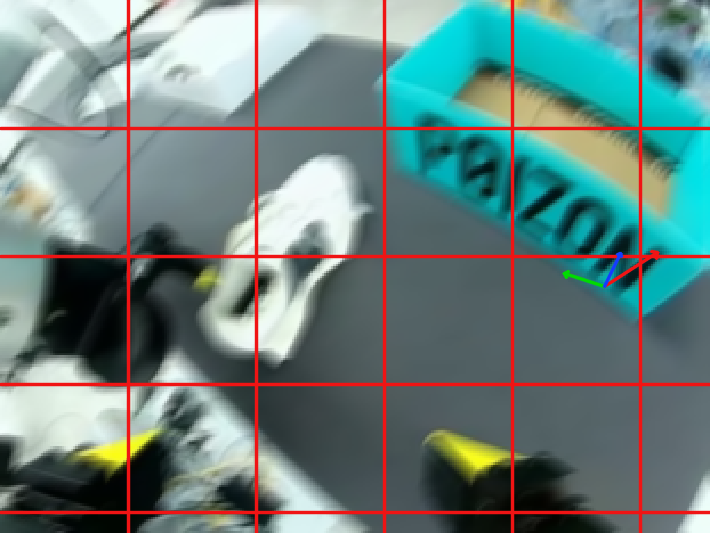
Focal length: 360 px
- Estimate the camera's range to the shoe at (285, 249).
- 0.395 metres
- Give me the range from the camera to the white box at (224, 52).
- 0.728 metres
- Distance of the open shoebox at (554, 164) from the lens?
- 0.311 metres
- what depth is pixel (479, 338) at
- 0.401 metres
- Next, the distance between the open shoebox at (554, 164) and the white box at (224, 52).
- 0.763 metres
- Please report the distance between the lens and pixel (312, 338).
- 0.441 metres
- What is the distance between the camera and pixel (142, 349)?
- 0.191 metres
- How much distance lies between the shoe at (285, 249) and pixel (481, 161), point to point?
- 0.244 metres
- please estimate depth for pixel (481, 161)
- 0.387 metres
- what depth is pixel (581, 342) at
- 0.371 metres
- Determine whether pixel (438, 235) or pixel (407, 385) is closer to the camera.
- pixel (407, 385)
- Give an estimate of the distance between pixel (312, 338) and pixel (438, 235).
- 0.208 metres
